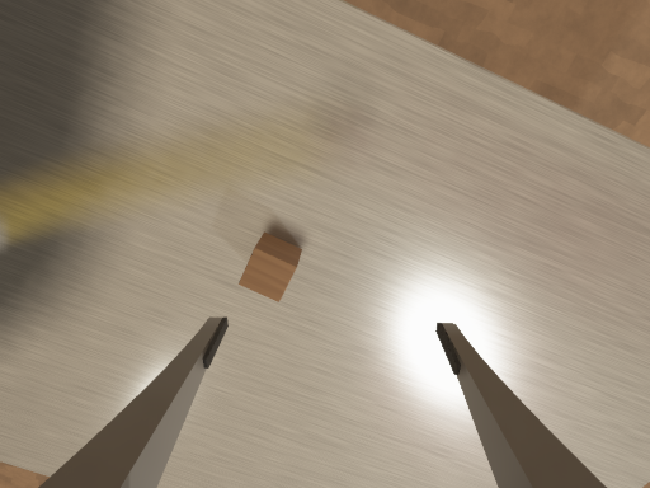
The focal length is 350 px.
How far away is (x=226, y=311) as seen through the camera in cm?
45.7

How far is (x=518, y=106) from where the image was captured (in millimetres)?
349

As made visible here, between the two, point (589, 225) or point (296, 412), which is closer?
point (589, 225)

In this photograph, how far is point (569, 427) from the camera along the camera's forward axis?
499 mm

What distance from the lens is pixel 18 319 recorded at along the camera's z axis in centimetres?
47.9

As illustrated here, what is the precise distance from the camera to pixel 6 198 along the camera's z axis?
0.414m

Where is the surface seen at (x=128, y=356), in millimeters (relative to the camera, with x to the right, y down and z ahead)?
(-274, 157, 493)

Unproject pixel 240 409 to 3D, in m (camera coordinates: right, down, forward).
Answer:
(-0.124, 0.244, 0.519)

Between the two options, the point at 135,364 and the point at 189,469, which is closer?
the point at 135,364

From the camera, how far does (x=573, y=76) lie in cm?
111.5

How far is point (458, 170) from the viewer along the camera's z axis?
37.5 centimetres

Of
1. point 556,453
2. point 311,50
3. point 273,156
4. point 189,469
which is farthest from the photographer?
point 189,469

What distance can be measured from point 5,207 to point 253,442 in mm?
457

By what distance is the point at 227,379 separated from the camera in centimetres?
49.9

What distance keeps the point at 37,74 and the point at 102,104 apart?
6.8 centimetres

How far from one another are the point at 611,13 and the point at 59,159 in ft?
4.743

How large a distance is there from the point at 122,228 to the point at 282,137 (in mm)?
223
